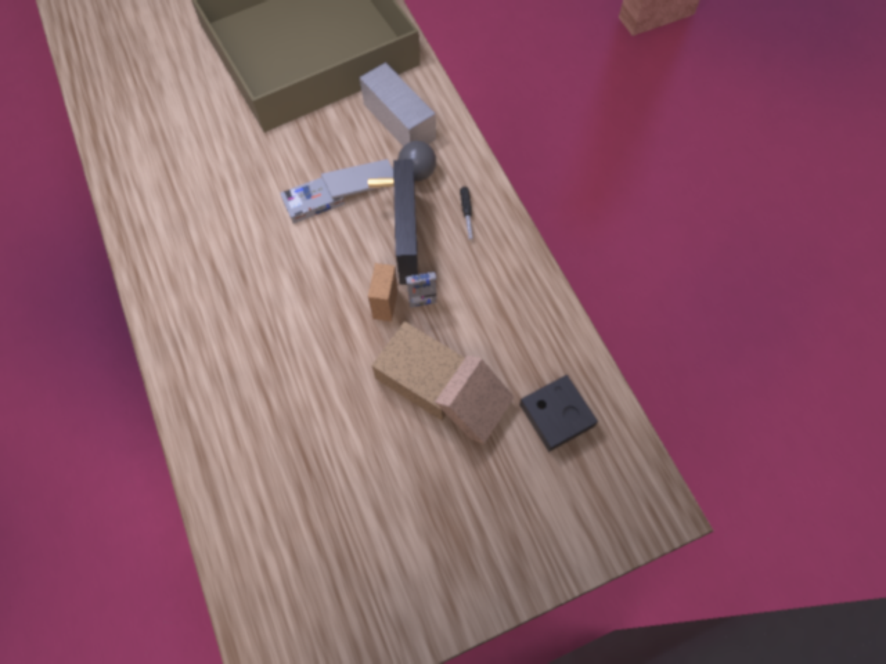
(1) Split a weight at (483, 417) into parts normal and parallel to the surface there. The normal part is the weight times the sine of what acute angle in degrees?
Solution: 42
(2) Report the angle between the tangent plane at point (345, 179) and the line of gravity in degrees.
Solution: 78
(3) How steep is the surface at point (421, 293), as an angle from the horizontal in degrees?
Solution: 90
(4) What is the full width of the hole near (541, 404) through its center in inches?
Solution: 0.5
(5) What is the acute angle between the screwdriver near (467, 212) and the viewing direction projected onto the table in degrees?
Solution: 5
